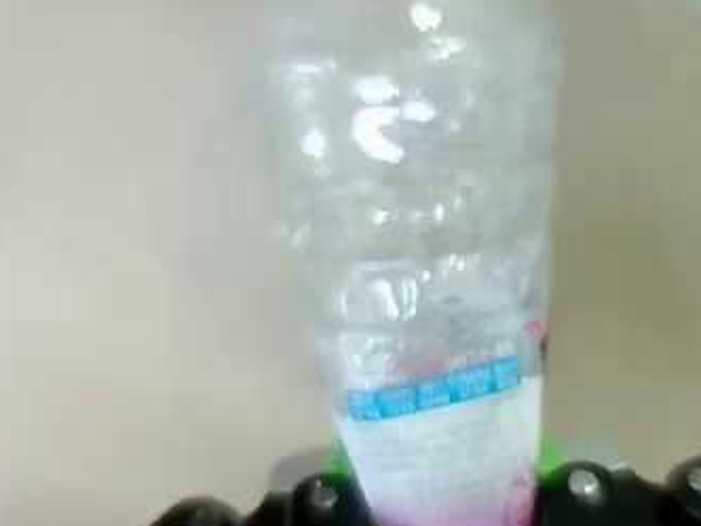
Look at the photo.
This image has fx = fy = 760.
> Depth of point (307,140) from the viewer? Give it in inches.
Approximately 4.0 inches
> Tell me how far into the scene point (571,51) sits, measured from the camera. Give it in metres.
Approximately 0.194 metres
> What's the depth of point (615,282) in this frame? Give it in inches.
Approximately 8.2 inches
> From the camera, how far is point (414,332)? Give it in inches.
Approximately 4.1 inches
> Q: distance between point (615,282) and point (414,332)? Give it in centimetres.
Approximately 12.3 centimetres
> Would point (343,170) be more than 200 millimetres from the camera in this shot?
No
